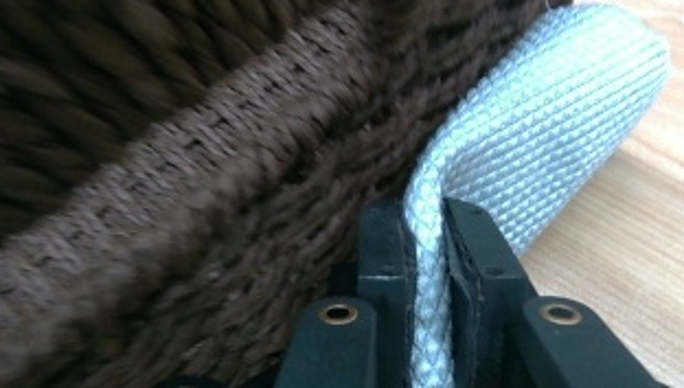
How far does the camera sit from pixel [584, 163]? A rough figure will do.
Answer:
13 centimeters
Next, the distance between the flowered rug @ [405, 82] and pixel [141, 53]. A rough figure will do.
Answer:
not in the image
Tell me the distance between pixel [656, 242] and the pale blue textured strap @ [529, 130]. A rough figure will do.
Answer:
7 centimeters
